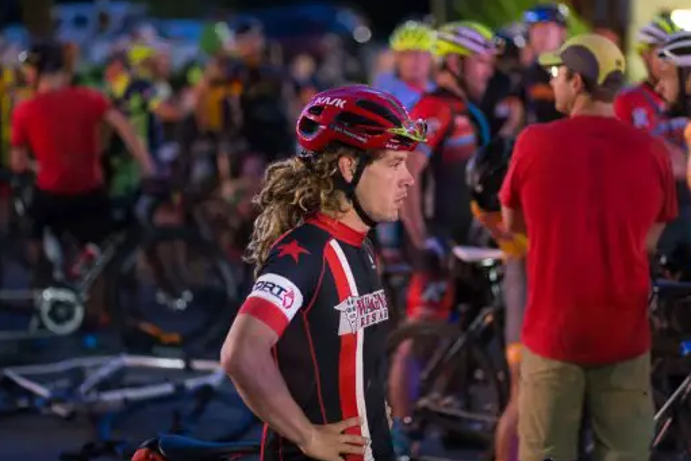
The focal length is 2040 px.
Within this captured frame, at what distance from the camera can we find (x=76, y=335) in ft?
48.8

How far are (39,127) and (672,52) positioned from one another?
6.63m

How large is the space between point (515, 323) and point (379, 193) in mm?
4091

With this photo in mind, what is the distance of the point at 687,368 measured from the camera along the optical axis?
27.2 ft

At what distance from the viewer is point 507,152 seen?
921 centimetres

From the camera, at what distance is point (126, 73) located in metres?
22.5

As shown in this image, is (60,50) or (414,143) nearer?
(414,143)

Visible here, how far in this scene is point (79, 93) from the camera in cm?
1410

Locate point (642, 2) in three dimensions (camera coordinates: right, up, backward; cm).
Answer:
(420, 323, -2877)

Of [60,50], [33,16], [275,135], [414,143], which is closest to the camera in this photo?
[414,143]

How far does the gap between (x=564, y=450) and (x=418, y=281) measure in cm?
356

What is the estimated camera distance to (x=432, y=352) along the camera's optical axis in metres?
10.3

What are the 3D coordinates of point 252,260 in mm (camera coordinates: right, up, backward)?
(-258, -82, -5658)

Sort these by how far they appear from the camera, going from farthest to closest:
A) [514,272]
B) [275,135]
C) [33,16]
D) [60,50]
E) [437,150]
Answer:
[33,16], [275,135], [60,50], [437,150], [514,272]

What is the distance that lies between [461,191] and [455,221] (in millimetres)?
169

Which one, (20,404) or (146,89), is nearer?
(20,404)

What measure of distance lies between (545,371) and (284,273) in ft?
8.11

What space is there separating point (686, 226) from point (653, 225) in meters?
2.05

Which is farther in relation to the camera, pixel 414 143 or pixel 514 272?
pixel 514 272

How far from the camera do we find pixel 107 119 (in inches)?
554

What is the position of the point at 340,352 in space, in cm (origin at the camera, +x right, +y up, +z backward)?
(-1, -31, -518)

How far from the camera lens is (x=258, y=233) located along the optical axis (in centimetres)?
541

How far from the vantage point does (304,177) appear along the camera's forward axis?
532cm
